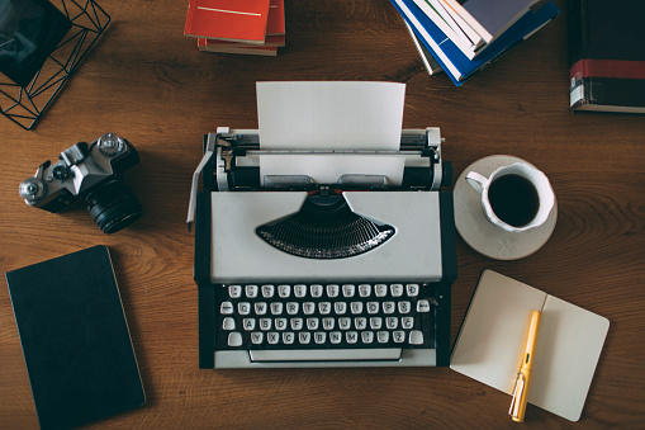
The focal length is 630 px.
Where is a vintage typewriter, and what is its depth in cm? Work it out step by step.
Pixel: (323, 255)
Endpoints: (197, 250), (455, 263)
Size in pixels = √((455 − 197)² + (263 − 250)²) = 258 px
Actual size ≈ 31.3 cm
Depth = focal length × actual size ÷ size in pixels = 630 × 31.3 ÷ 258 = 76.4 cm
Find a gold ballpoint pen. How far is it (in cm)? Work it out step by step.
Pixel: (525, 371)
Endpoints: (515, 420), (537, 311)
Size in pixels = √((537 − 515)² + (420 − 311)²) = 111 px
Actual size ≈ 13.9 cm
Depth = focal length × actual size ÷ size in pixels = 630 × 13.9 ÷ 111 = 78.9 cm
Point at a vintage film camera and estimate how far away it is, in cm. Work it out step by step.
Pixel: (89, 182)
Endpoints: (20, 183), (127, 185)
Size in pixels = √((127 − 20)² + (185 − 183)²) = 107 px
Actual size ≈ 12.9 cm
Depth = focal length × actual size ÷ size in pixels = 630 × 12.9 ÷ 107 = 76.0 cm
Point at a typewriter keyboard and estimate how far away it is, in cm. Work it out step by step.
Pixel: (325, 316)
Endpoints: (218, 319), (434, 316)
Size in pixels = √((434 − 218)² + (319 − 316)²) = 216 px
Actual size ≈ 26.4 cm
Depth = focal length × actual size ÷ size in pixels = 630 × 26.4 ÷ 216 = 77.0 cm
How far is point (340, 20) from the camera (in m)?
0.875
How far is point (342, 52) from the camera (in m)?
0.871
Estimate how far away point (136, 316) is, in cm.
80.9
